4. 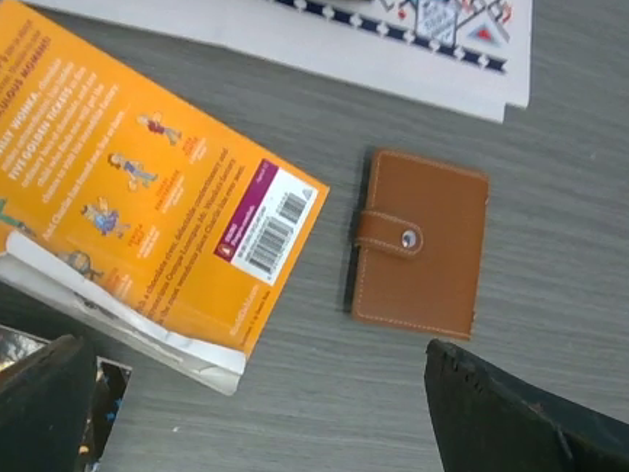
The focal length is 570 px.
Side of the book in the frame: left.
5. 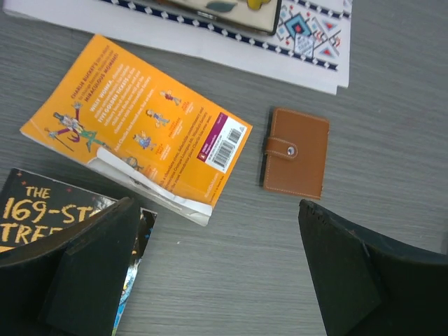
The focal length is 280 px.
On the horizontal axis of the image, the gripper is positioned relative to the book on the right.
